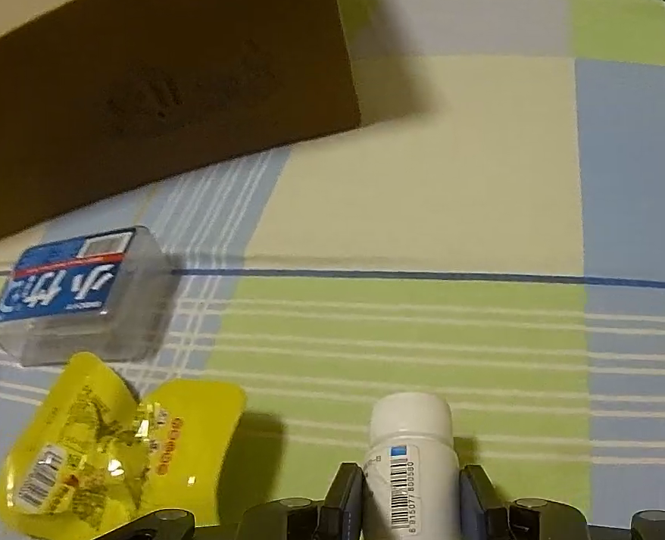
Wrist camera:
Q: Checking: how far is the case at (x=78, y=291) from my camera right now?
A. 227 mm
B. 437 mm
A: A
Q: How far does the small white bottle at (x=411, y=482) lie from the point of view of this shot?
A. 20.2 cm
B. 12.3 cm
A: B
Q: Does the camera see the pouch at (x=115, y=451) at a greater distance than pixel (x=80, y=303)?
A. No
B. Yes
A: A
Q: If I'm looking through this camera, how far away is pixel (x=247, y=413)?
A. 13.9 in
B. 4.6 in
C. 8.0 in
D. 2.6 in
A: C
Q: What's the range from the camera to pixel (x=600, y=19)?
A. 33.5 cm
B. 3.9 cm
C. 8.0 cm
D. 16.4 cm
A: A
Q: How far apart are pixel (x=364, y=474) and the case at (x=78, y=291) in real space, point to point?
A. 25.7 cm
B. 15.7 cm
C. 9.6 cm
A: B
